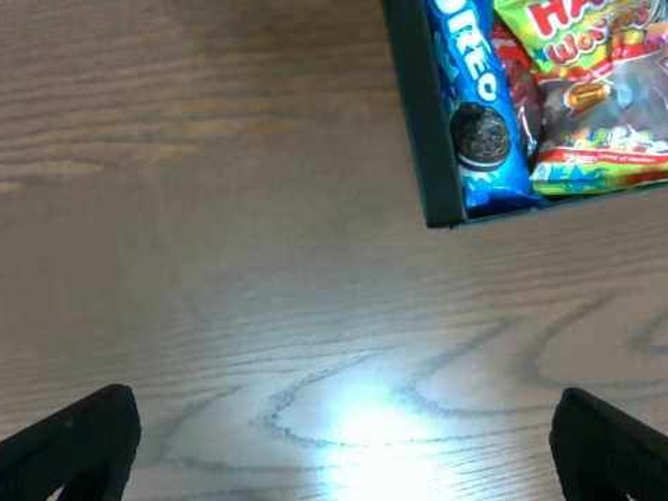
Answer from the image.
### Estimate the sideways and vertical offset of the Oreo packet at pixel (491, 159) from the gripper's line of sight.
Right 8.8 centimeters and up 0.4 centimeters

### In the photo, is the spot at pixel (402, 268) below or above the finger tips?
Above

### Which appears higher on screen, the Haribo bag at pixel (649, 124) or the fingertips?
The Haribo bag at pixel (649, 124)

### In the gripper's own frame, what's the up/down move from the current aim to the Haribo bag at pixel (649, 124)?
Up 2.4 centimeters

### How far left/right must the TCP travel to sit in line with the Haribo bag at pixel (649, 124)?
Right 17.7 centimeters

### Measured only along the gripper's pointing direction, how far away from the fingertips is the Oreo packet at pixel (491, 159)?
19.0 centimeters

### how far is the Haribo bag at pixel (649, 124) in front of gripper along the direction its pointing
19.4 centimeters

